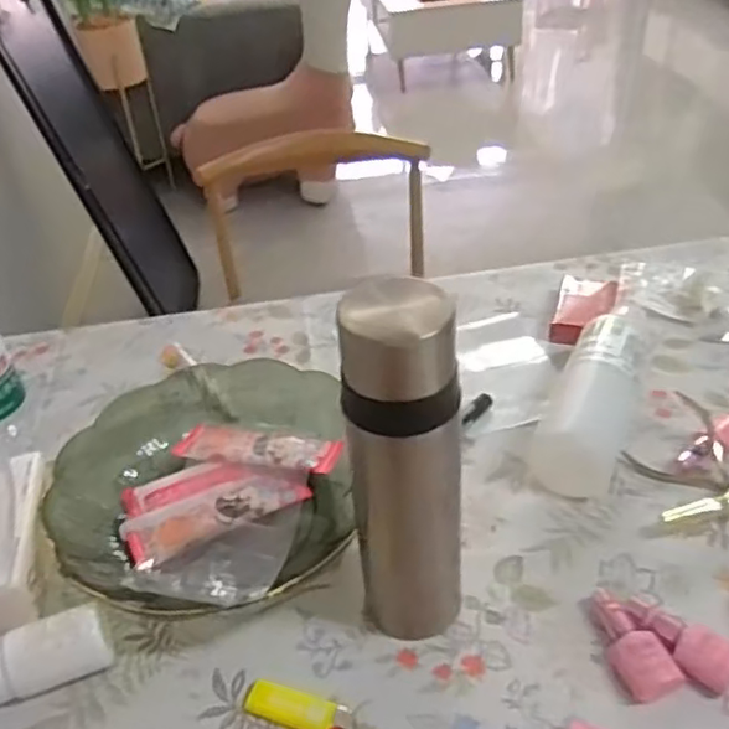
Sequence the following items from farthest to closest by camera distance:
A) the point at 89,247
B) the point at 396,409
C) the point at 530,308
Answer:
the point at 89,247, the point at 530,308, the point at 396,409

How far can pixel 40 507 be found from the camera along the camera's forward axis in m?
0.532

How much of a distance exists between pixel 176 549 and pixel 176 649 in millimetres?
74

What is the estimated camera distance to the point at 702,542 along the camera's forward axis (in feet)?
1.755

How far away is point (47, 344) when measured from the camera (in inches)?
30.75

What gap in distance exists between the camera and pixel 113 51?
2.382 m

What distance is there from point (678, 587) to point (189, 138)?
2.441 metres

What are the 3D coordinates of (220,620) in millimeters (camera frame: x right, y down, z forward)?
(-98, 174, 512)

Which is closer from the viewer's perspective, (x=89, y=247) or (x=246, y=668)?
(x=246, y=668)

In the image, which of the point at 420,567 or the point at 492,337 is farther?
the point at 492,337

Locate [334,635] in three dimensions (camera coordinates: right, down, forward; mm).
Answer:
(-20, 178, 496)

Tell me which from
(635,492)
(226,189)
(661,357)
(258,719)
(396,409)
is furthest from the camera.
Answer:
(226,189)

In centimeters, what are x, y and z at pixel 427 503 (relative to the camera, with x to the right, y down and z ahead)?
(3.6, 8.0, 43.3)

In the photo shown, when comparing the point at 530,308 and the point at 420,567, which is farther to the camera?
the point at 530,308

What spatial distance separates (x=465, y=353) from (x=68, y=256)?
1638mm

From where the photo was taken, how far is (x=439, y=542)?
45.1 cm

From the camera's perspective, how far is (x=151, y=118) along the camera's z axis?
267.5 cm

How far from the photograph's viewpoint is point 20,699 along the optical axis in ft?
1.528

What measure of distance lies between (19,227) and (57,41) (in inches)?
17.54

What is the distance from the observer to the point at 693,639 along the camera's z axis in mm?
462

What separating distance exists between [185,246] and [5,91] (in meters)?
0.747

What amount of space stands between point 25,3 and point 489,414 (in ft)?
5.154

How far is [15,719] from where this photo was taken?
47.7 centimetres
